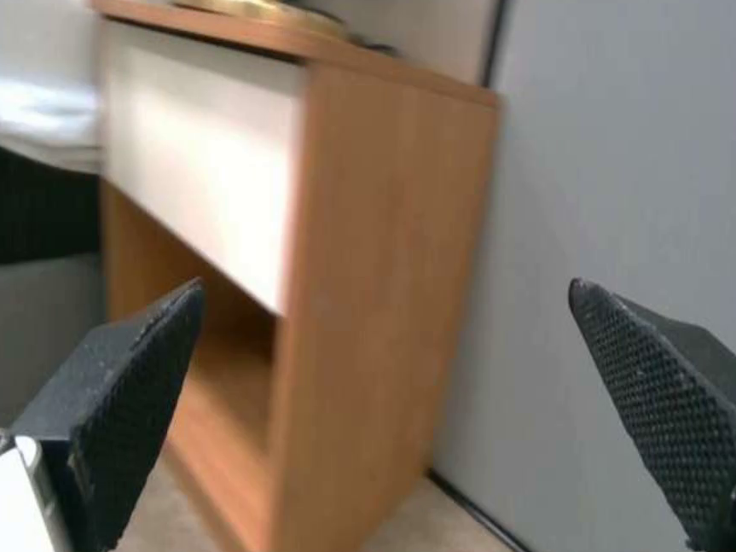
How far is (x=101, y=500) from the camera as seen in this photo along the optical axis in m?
0.072

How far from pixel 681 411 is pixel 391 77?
309 mm

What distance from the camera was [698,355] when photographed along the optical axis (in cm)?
8.4

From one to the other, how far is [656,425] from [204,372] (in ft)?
2.375

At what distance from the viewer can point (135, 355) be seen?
83 millimetres

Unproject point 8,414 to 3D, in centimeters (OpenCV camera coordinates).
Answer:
(-48.2, 13.9, 52.9)

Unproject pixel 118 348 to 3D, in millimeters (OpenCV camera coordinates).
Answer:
(-52, 11, 84)

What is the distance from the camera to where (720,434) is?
0.244 feet

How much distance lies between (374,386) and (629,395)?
40.4 centimetres

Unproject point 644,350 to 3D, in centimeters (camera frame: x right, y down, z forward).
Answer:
(6.0, 1.2, 9.2)

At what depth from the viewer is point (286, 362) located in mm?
361

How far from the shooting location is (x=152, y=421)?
3.48 inches

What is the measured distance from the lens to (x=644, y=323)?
0.093 metres

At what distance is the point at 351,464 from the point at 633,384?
439mm

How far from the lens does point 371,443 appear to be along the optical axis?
523 mm

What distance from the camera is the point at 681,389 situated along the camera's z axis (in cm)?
8.2
